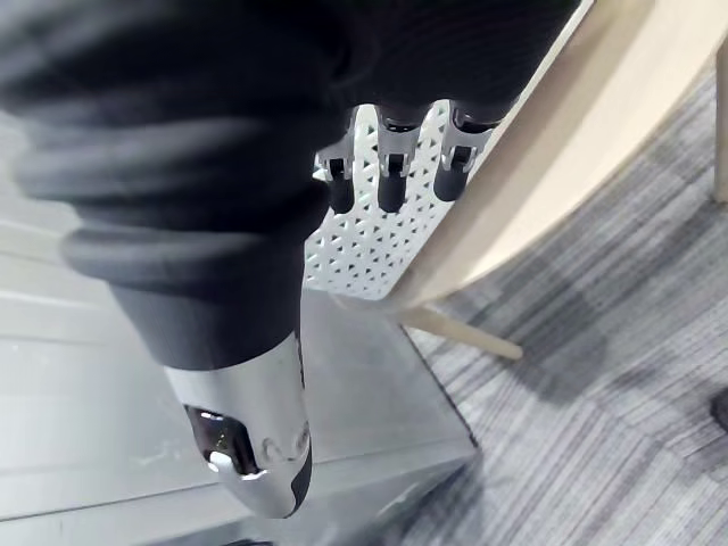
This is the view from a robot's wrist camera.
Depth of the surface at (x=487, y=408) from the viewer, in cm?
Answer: 63.4 centimetres.
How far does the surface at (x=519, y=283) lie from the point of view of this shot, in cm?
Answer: 64.5 centimetres.
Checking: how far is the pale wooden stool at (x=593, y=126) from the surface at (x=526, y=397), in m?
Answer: 0.501 metres.
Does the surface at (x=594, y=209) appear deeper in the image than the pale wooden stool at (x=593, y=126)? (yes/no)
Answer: Yes.
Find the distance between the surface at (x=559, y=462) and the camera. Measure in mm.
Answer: 541 millimetres.
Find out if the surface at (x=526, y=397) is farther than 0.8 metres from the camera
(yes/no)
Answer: No.
